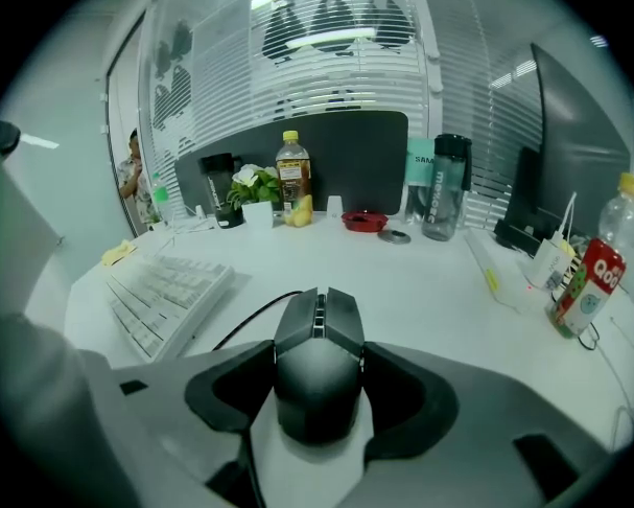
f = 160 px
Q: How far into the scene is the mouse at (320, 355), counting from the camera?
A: 8.7cm.
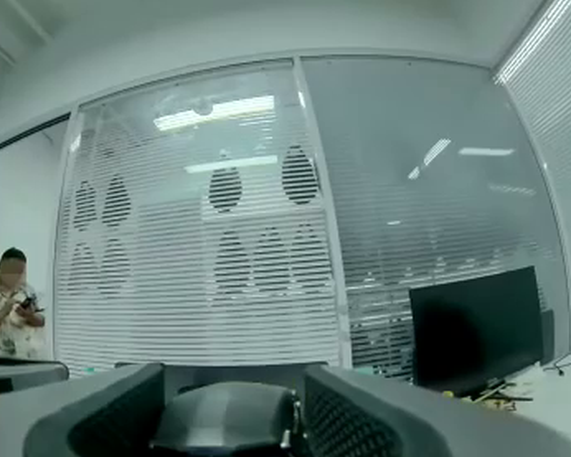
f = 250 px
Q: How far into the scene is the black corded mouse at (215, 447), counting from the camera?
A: 6.6cm.
